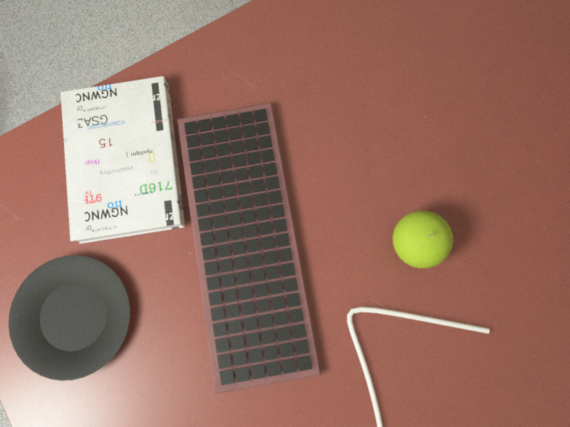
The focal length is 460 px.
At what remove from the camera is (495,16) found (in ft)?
2.142

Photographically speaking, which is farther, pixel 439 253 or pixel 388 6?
pixel 388 6

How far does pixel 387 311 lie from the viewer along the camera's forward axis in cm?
57.4

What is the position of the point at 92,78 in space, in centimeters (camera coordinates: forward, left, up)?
(168.1, 70.3, 49.2)

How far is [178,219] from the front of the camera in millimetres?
583

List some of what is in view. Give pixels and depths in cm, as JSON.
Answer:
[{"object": "keyboard", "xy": [246, 250], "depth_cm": 58.5}, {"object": "book", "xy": [121, 160], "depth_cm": 60.0}, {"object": "plate", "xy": [69, 317], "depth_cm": 58.5}]

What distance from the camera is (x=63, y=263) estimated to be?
1.932 feet

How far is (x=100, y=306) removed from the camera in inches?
23.09

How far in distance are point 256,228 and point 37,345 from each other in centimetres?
30.8

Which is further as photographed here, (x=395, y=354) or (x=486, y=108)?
(x=486, y=108)

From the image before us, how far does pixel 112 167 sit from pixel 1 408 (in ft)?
4.272

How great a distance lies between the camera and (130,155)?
0.601m

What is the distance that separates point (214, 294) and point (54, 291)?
209 millimetres

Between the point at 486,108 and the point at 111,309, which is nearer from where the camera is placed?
the point at 111,309

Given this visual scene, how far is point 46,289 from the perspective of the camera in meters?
0.589

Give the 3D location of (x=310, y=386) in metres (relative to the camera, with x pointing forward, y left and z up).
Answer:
(0.565, -0.031, -0.213)

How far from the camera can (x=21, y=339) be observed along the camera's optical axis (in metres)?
0.573

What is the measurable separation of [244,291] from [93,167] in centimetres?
25.4
